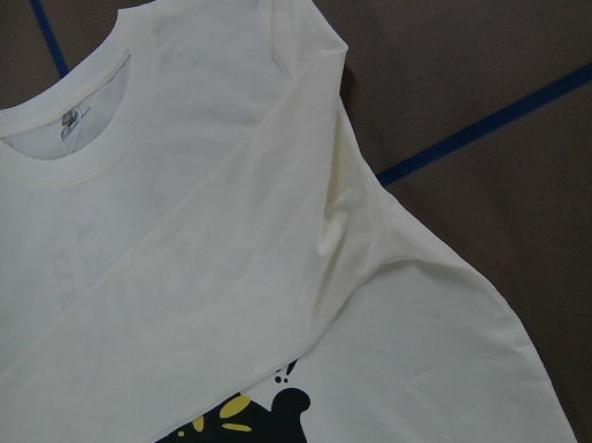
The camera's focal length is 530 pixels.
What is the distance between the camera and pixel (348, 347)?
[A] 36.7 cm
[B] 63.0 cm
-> A
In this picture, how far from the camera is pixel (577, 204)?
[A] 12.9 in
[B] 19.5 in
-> A
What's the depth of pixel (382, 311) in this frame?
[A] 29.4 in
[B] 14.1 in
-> B
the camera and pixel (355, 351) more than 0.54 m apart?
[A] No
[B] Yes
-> A
